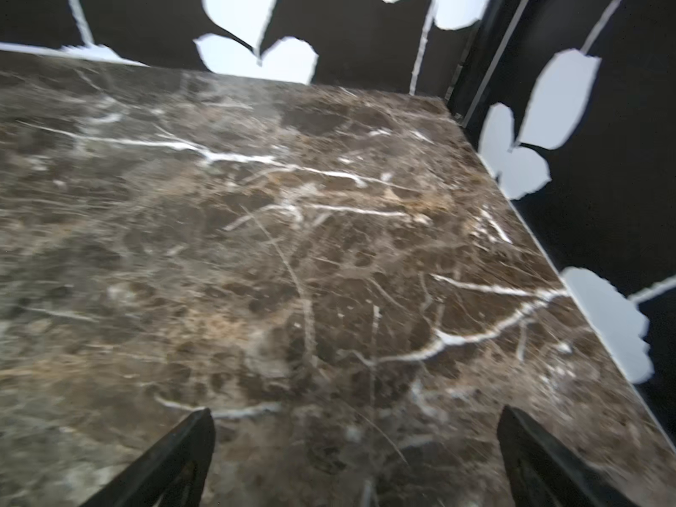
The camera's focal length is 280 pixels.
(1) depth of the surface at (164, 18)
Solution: Roughly 32.8 centimetres from the viewpoint.
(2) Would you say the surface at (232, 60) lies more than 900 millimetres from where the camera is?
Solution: No
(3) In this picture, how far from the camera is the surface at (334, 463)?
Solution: The camera is 13.8 centimetres from the surface at (334, 463).
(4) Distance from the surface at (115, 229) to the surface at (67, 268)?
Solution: About 3.3 centimetres, straight-line.
